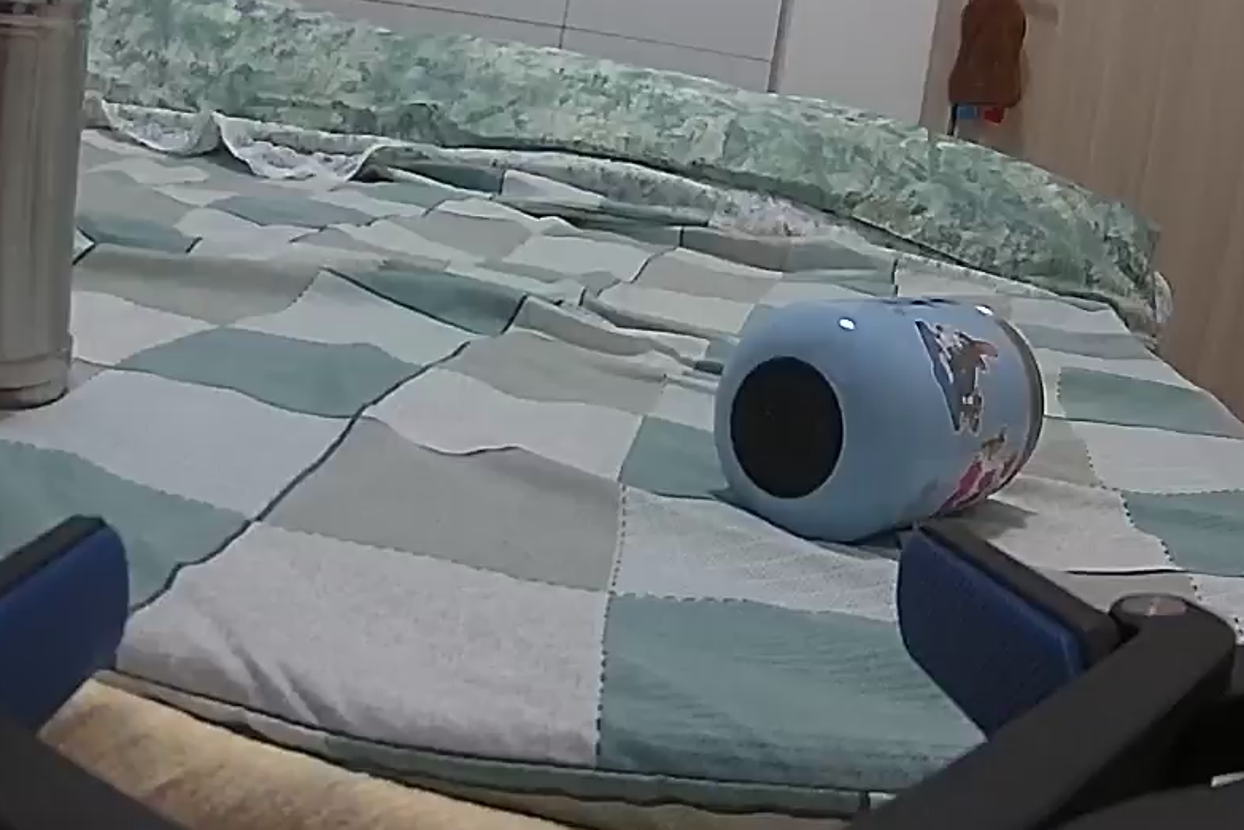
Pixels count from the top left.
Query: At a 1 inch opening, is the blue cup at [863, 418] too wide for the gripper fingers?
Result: Yes
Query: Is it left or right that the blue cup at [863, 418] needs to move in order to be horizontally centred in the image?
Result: Left
